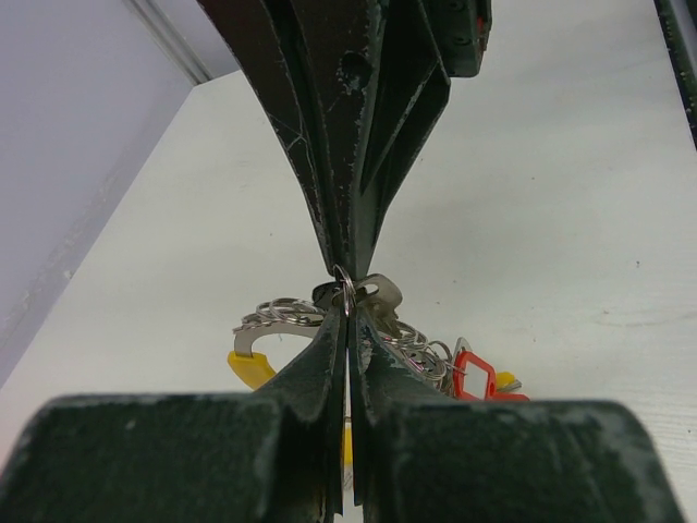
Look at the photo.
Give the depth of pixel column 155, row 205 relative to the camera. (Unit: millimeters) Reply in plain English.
In this image, the depth of pixel column 155, row 205 is roughly 592 mm.
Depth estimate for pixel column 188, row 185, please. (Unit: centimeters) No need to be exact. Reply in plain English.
The range from the camera to pixel column 188, row 185 is 58 cm.
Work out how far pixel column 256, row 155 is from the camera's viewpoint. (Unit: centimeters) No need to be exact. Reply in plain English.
From the lens, pixel column 256, row 155 is about 55 cm away.
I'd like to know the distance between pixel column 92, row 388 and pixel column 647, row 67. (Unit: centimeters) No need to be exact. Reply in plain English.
A string stretched from pixel column 92, row 388 to pixel column 647, row 67 would measure 60 cm.
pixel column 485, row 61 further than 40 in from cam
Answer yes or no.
No.
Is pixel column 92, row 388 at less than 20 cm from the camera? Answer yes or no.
No.
